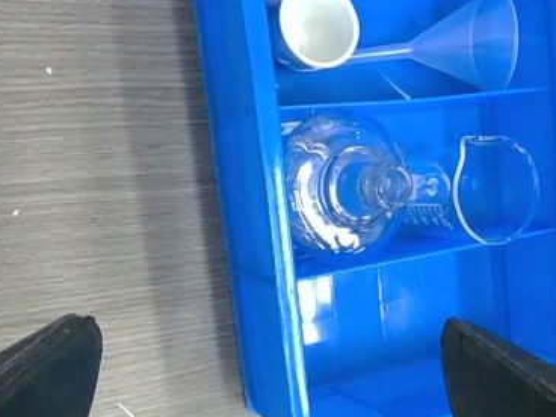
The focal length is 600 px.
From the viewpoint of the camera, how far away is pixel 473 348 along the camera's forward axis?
123 mm

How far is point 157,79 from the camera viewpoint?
323mm

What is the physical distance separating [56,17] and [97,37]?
21 millimetres

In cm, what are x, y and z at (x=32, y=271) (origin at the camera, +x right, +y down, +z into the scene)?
(-12.4, 3.2, 29.8)

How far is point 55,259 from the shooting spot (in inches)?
11.90

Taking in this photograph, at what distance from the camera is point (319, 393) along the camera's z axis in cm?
34.6

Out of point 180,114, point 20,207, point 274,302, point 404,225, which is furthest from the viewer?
point 404,225

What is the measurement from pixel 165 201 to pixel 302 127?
0.085 meters

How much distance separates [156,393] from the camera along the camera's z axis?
0.321 m

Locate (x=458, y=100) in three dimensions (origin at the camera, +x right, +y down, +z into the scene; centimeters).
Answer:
(10.1, -6.0, 33.7)

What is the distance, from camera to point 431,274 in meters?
0.387

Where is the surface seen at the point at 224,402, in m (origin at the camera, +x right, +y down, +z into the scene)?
(-0.031, 0.112, 0.336)

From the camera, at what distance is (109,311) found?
0.313m

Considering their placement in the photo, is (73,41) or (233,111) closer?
(233,111)

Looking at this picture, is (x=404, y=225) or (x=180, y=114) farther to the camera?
(x=404, y=225)

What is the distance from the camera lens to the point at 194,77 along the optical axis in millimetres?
330

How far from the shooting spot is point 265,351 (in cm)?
29.1

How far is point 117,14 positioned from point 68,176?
8.8cm

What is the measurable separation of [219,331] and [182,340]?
2.2cm

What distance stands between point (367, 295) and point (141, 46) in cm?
19.6

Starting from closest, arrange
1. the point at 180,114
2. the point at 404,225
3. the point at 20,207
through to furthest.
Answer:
the point at 20,207
the point at 180,114
the point at 404,225

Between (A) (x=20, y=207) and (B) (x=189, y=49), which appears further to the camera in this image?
(B) (x=189, y=49)

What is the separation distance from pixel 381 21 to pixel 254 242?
173 millimetres
